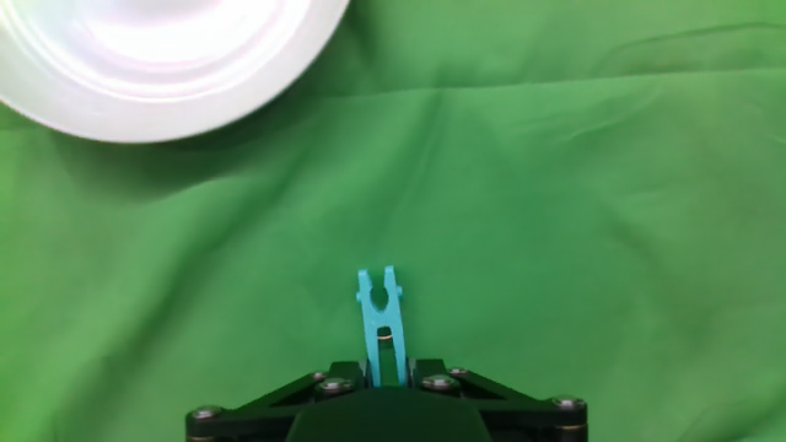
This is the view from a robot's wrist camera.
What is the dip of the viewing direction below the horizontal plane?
89°

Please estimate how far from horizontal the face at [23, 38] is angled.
26°

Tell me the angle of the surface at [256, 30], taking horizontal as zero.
18°

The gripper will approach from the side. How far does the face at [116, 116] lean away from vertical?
52°

